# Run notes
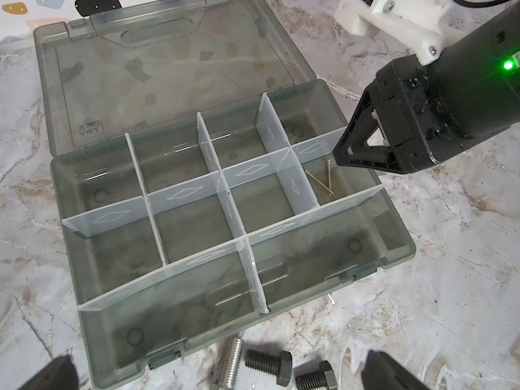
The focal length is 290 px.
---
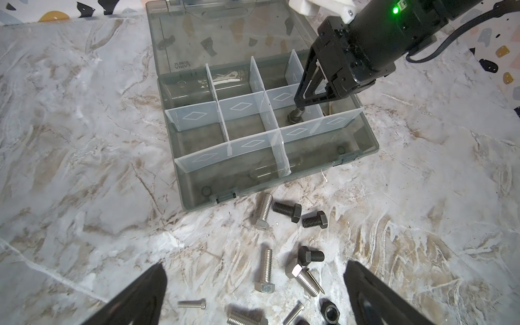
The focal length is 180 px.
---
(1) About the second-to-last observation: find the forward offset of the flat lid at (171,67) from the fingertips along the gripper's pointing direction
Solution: Measured along the approach axis, the fingertips are short of the flat lid at (171,67) by 352 mm.
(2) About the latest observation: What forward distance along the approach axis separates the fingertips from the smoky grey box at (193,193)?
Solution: The smoky grey box at (193,193) lies ahead of the gripper tips, along the gripper axis, by 172 mm.
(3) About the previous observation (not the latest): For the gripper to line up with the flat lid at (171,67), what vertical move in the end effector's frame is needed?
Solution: The vertical component of the flat lid at (171,67)'s offset from the gripper axis, in the wrist image, is 67 mm up.
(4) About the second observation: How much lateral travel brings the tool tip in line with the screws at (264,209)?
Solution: The off-center distance of the screws at (264,209) from the gripper centerline is 14 mm to the right.
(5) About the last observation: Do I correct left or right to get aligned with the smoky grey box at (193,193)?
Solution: To center on the smoky grey box at (193,193), the arm must translate left.
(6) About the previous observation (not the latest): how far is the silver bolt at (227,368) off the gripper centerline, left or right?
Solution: The lateral offset of the silver bolt at (227,368) from the gripper fingertips is 7 mm to the right.
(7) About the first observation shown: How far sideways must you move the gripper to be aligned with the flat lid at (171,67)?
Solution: The left-right offset of the flat lid at (171,67) with respect to the end effector is 60 mm to the left.
